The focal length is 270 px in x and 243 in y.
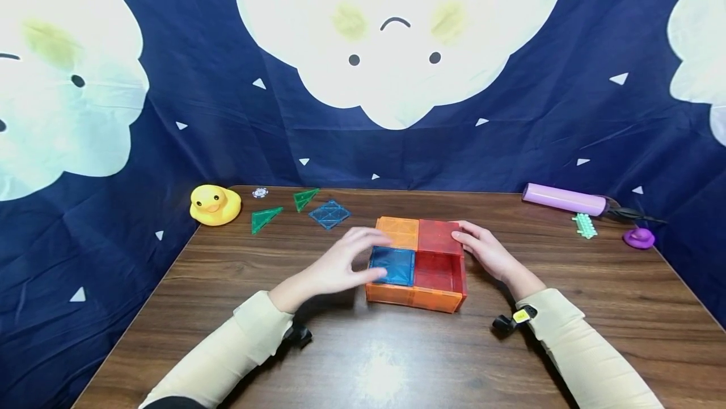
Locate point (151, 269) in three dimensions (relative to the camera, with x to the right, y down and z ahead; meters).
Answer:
(-0.445, 0.148, 0.536)

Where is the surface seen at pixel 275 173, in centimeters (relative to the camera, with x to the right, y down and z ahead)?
(-25.2, -8.8, 69.4)

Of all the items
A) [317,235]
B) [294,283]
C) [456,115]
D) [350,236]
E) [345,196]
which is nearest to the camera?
[294,283]

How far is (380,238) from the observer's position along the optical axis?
436mm

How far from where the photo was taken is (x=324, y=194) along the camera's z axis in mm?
697

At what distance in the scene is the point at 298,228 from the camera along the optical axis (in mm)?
615

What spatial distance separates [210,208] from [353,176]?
1.085 feet

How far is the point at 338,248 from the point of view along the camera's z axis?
0.409 meters

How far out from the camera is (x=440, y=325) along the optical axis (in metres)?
0.458

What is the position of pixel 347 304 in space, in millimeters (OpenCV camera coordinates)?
(-46, 205, 492)

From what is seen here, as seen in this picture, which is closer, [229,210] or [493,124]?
[493,124]

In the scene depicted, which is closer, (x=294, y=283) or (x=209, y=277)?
(x=294, y=283)

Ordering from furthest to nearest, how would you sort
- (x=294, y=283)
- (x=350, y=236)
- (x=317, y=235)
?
(x=317, y=235) > (x=350, y=236) > (x=294, y=283)

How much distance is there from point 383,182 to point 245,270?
1.291 ft

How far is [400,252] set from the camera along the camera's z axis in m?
0.474

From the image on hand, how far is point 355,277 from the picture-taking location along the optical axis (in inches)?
15.58

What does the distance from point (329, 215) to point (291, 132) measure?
223 mm

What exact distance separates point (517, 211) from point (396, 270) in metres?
0.387

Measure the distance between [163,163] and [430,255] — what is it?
0.602 m

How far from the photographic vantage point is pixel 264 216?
64.4 cm

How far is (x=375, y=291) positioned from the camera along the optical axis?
1.476ft

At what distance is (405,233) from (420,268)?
106 mm

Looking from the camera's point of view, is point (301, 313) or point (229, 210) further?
point (229, 210)
